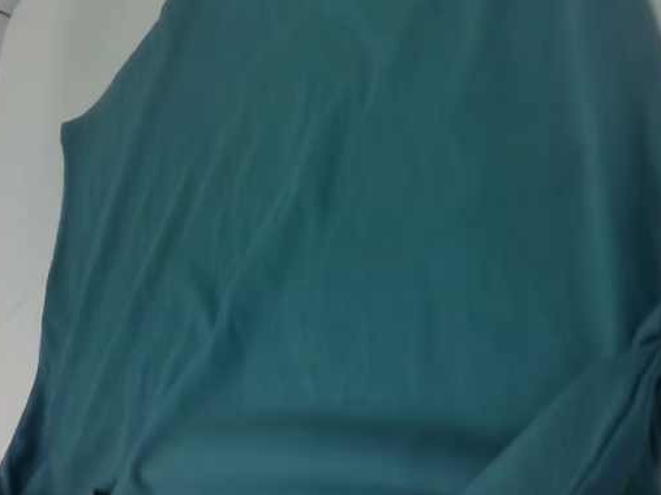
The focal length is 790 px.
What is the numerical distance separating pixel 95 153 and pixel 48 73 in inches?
11.20

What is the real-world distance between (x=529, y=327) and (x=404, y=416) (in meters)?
0.060

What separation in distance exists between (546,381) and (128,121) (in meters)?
0.450

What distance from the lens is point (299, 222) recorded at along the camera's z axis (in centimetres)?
37.8

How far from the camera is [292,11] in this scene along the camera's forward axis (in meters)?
0.448

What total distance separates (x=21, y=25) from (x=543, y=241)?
1003mm

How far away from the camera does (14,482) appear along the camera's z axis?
1.780 ft

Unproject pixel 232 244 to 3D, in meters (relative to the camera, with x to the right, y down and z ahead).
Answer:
(-0.053, -0.002, 0.423)

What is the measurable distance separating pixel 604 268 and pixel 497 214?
49 millimetres

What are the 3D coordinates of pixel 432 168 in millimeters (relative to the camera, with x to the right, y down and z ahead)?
(40, -31, 313)

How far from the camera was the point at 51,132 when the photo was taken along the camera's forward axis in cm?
80.7

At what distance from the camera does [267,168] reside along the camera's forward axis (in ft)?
1.371

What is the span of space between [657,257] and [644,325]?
2.0 centimetres

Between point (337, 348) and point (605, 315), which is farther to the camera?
point (337, 348)

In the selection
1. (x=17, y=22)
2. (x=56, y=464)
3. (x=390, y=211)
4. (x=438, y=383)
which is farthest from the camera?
(x=17, y=22)

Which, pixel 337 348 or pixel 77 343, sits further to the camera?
pixel 77 343

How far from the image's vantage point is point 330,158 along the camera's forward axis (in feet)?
1.221

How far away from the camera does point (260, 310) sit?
382mm

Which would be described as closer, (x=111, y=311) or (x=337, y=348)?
(x=337, y=348)

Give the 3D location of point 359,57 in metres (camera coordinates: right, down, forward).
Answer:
(0.014, -0.091, 0.378)

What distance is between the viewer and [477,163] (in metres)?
0.294

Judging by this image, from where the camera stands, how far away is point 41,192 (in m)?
0.774

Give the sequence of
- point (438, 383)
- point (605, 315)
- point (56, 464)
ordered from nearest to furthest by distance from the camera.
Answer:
point (605, 315)
point (438, 383)
point (56, 464)
